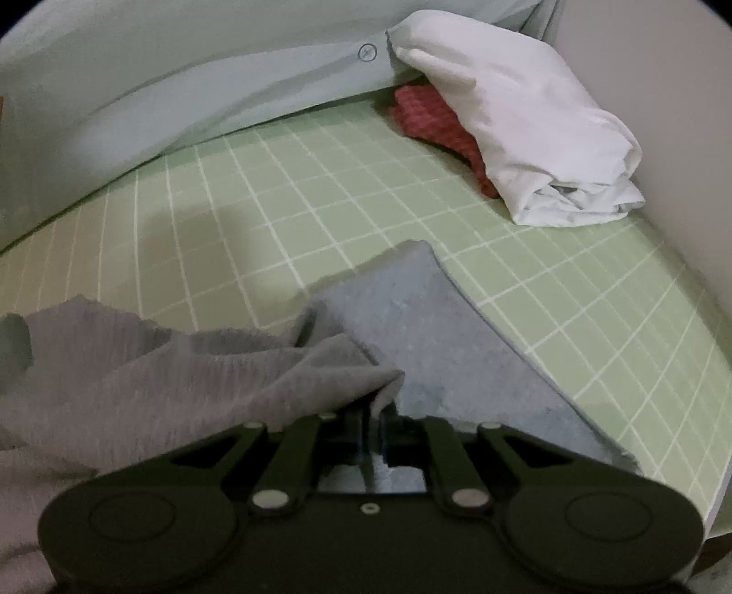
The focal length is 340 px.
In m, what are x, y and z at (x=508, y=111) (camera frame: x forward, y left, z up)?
(0.273, -0.134, 0.208)

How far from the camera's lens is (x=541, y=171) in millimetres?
264

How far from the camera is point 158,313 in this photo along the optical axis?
0.664ft

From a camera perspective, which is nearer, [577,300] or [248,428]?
[248,428]

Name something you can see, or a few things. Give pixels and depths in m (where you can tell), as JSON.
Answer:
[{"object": "grey ribbed garment", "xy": [150, 366]}, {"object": "green grid mat", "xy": [293, 182], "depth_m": 0.295}]

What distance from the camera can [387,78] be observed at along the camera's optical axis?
380mm

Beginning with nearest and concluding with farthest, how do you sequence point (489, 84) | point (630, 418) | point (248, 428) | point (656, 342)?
1. point (248, 428)
2. point (630, 418)
3. point (656, 342)
4. point (489, 84)

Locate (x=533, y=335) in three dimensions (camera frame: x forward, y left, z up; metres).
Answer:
(0.229, -0.116, -0.012)

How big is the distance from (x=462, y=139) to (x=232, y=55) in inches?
10.69

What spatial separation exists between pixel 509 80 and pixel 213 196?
349 mm

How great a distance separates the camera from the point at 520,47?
12.57 inches

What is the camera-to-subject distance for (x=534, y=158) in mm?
264

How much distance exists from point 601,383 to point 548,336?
57 mm

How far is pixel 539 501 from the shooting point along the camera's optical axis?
52mm

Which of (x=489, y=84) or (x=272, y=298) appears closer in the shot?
(x=272, y=298)

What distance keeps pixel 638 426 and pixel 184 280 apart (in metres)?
0.361

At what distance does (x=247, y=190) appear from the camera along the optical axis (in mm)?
284

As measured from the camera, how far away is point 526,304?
0.802 feet
